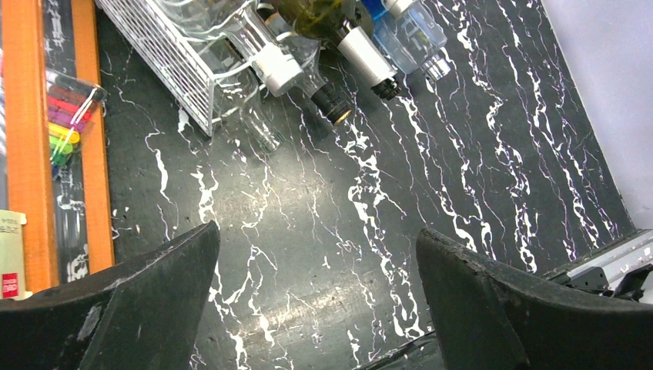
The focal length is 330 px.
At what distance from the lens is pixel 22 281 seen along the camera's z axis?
0.619 ft

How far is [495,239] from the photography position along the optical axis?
0.508m

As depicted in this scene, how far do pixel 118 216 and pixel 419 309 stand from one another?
38.3 cm

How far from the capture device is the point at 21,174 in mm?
202

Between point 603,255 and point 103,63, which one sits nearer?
point 103,63

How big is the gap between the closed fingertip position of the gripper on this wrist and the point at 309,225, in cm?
27.2

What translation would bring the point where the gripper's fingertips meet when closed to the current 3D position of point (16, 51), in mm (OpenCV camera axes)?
(-196, -107, 65)

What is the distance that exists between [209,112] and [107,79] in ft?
0.494

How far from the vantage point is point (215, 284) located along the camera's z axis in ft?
1.219

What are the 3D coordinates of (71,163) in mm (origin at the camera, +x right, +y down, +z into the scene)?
(-256, -25, 339)

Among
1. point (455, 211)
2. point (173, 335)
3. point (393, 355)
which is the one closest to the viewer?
point (173, 335)

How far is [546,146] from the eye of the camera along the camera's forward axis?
1.915ft

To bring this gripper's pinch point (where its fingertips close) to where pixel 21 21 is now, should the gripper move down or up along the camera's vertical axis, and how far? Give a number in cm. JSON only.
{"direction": "up", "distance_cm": 12.8}

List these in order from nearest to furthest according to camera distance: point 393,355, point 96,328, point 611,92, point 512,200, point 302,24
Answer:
point 96,328, point 302,24, point 393,355, point 512,200, point 611,92

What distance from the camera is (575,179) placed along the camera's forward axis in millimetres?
592

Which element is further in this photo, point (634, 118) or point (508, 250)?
point (634, 118)

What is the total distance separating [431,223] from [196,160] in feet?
1.074

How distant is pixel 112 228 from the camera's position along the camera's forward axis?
0.350 metres

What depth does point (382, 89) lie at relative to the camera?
31.9cm

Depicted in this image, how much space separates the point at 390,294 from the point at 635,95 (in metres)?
0.599

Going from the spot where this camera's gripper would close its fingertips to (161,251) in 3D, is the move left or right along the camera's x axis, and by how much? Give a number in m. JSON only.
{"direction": "left", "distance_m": 0.049}

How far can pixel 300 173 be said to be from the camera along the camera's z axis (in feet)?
1.409

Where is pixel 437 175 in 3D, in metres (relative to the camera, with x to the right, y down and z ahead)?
(0.174, -0.019, 0.497)

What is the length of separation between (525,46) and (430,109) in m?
0.279

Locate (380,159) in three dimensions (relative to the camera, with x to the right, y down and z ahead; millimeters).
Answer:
(84, -41, 471)

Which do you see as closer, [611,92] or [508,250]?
[508,250]

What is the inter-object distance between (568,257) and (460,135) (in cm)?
27.8
